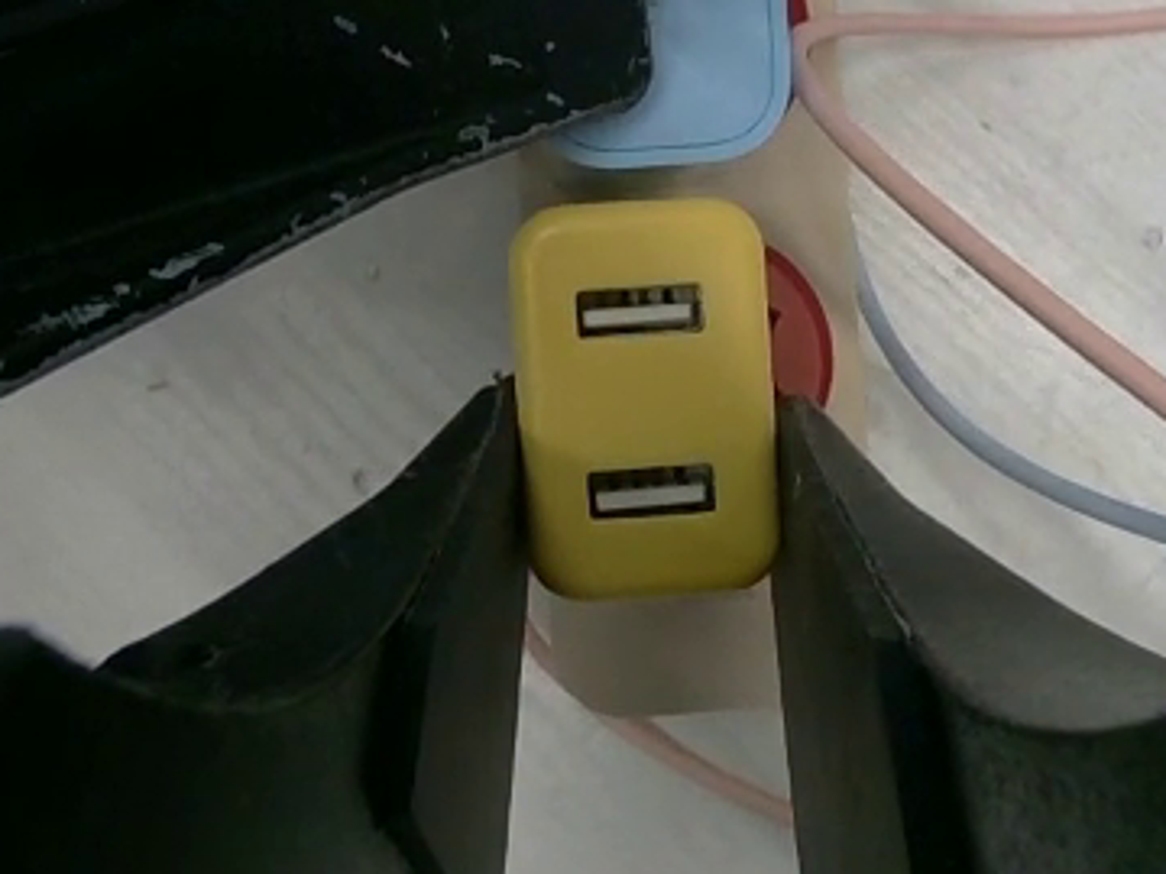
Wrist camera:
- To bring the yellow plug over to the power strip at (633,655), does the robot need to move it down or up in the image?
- Down.
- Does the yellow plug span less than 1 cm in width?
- Nope.
